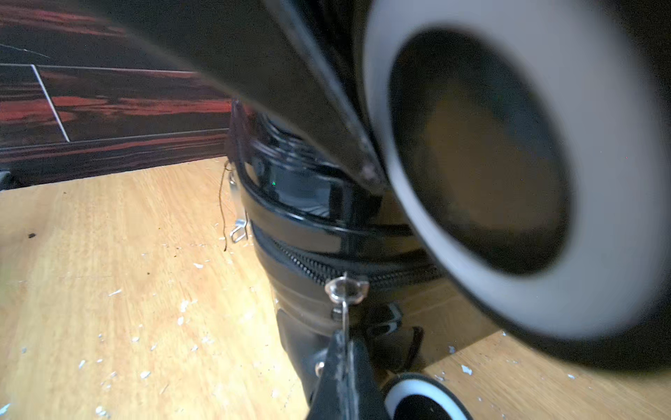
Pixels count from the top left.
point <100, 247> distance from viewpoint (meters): 0.264
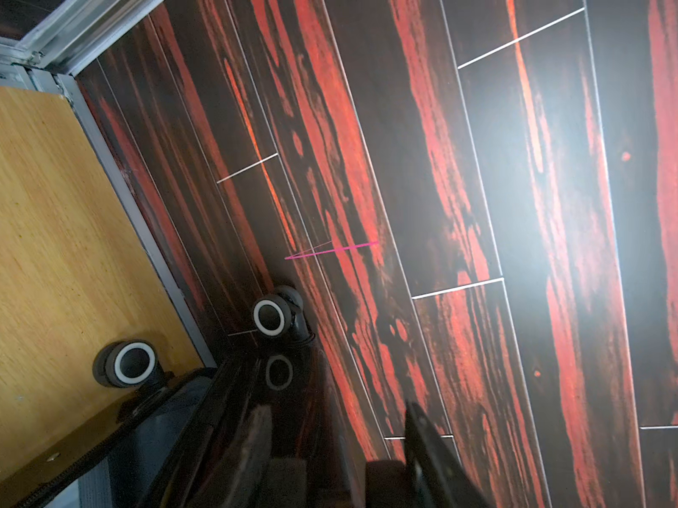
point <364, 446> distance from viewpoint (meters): 0.489
